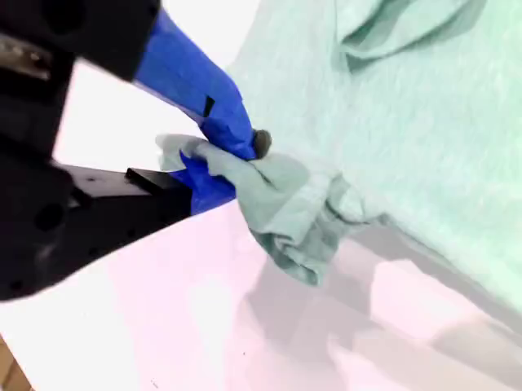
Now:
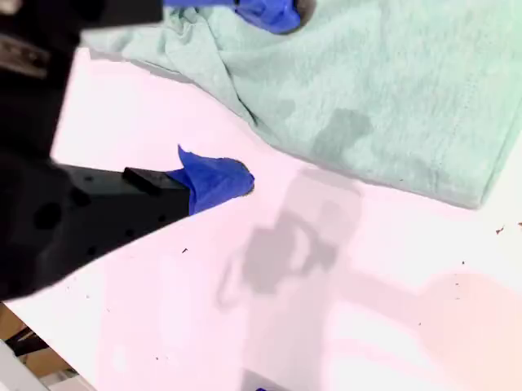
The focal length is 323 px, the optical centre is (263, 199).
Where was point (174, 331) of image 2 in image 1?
out of view
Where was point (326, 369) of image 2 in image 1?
out of view
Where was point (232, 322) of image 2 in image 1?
out of view
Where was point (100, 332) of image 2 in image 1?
out of view
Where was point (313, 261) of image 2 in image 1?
out of view
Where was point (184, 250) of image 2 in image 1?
out of view
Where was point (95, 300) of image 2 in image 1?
out of view
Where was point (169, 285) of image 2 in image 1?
out of view
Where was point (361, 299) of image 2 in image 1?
out of view
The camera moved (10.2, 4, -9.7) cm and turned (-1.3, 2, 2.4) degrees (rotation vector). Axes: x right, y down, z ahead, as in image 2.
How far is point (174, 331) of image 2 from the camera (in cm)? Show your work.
Same point in image 1: out of view, so can't triangulate
Estimated depth ≈ 20.6 cm
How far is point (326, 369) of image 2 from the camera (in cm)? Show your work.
Same point in image 1: out of view, so can't triangulate
Estimated depth ≈ 14.9 cm
